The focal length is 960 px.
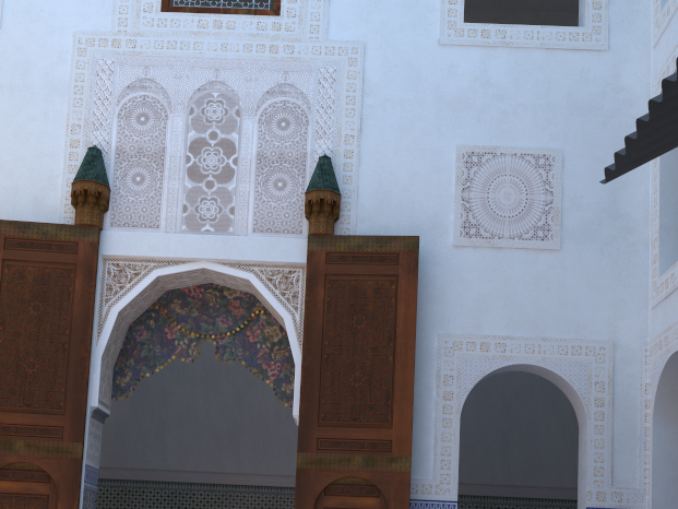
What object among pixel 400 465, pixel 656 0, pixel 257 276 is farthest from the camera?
pixel 656 0

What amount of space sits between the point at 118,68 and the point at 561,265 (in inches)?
102

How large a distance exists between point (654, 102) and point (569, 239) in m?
2.39

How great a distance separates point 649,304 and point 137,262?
2.67 metres

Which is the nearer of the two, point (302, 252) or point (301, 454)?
point (301, 454)

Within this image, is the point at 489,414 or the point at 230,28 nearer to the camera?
the point at 230,28

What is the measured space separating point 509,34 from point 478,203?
957 millimetres

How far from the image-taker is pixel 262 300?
5.21 metres

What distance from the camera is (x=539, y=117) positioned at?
534 centimetres

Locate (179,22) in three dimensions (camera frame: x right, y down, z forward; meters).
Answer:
(-0.86, -1.22, 5.52)

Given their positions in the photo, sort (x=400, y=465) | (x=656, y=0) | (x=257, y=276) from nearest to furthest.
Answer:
1. (x=400, y=465)
2. (x=257, y=276)
3. (x=656, y=0)

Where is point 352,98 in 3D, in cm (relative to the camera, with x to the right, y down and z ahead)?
(7, -80, 537)

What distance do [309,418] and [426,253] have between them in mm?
1072

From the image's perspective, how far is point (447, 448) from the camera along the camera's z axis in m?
4.77

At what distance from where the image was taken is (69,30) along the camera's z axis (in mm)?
5514

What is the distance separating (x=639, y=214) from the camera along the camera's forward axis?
517 cm

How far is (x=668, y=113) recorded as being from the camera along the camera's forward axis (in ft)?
9.55

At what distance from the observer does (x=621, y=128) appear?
5.32 m

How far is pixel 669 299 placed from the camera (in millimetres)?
4703

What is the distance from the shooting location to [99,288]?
5060 mm

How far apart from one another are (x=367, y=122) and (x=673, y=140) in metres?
2.31

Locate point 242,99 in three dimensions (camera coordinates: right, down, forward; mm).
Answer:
(-513, -801, 5373)

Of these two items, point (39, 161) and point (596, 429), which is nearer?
point (596, 429)
